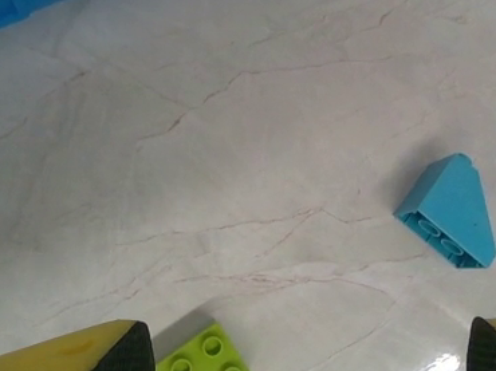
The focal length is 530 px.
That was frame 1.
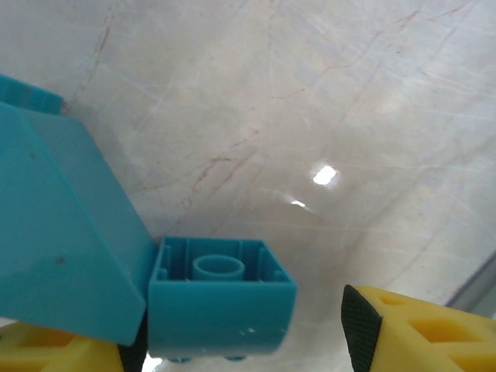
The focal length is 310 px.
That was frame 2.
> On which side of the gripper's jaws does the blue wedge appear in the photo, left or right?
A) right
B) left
B
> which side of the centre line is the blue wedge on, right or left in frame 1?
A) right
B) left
A
